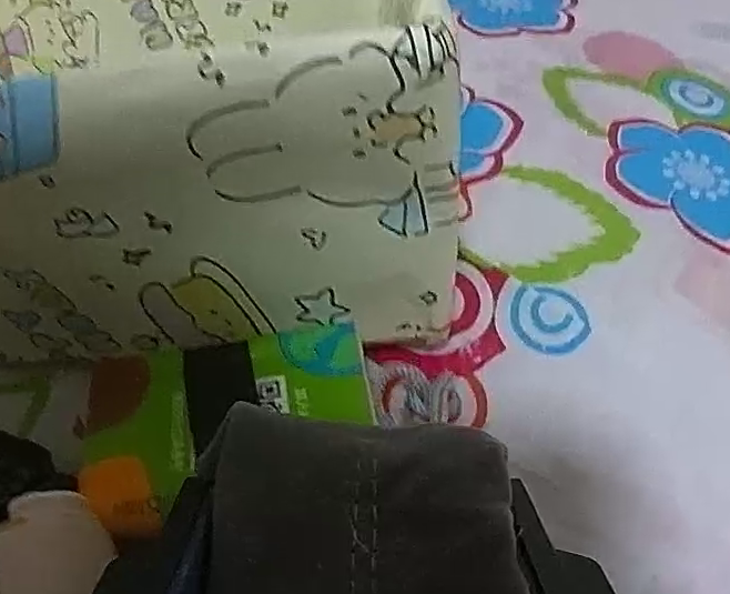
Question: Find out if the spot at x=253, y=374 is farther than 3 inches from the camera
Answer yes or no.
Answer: yes

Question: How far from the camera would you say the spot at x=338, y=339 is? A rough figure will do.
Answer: From the look of it, the spot at x=338, y=339 is 7 inches from the camera.

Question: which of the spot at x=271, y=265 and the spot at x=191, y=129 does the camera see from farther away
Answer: Of the spot at x=271, y=265 and the spot at x=191, y=129, the one with the larger depth is the spot at x=271, y=265.

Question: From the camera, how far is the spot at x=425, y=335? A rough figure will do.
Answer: The z-distance from the camera to the spot at x=425, y=335 is 7 inches.

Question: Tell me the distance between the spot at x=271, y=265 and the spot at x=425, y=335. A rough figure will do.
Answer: Going straight from the spot at x=271, y=265 to the spot at x=425, y=335 covers 2 inches.

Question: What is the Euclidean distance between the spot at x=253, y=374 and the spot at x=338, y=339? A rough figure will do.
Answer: Going straight from the spot at x=253, y=374 to the spot at x=338, y=339 covers 1 inch.

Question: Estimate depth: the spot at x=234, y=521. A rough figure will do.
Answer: The camera depth at the spot at x=234, y=521 is 4 inches.

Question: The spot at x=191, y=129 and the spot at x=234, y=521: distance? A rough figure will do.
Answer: The vector from the spot at x=191, y=129 to the spot at x=234, y=521 has a length of 3 inches.

